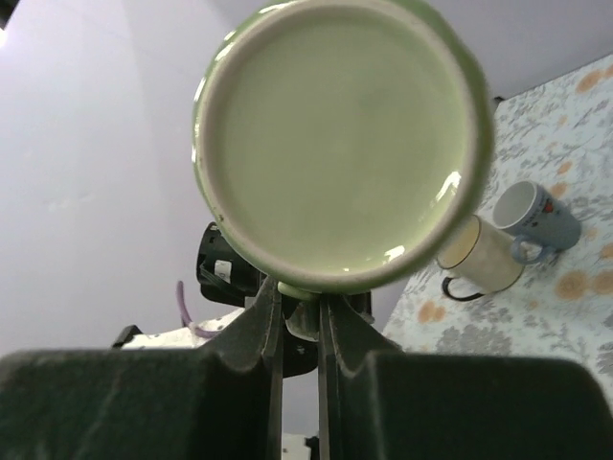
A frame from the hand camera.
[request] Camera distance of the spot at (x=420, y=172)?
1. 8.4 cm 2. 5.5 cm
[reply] 1
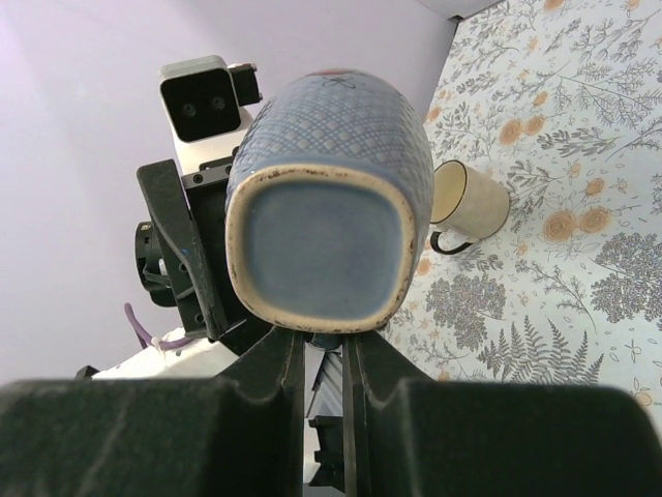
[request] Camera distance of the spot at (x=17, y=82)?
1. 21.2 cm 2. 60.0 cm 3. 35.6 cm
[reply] 2
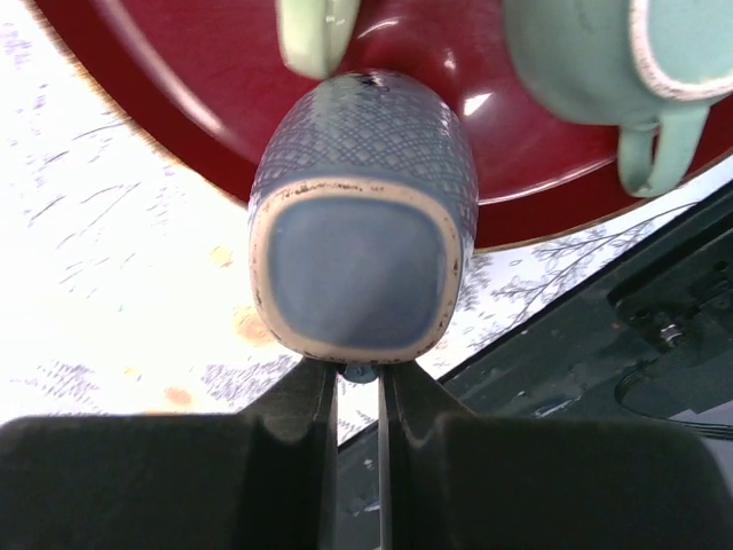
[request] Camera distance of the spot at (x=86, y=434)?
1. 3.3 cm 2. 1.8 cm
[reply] 1
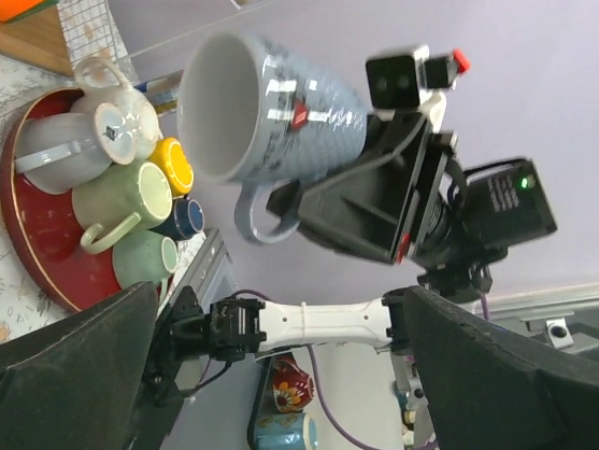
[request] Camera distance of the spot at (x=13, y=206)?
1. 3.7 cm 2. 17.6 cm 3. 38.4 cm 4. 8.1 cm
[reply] 3
